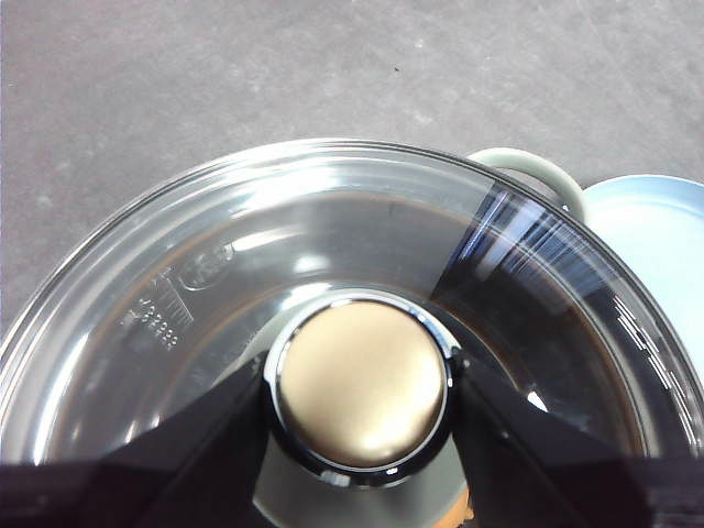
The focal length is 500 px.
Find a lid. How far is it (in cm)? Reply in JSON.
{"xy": [199, 272], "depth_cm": 21.5}
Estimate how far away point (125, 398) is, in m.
0.198
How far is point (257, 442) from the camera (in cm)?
12.1
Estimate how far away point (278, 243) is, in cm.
22.9
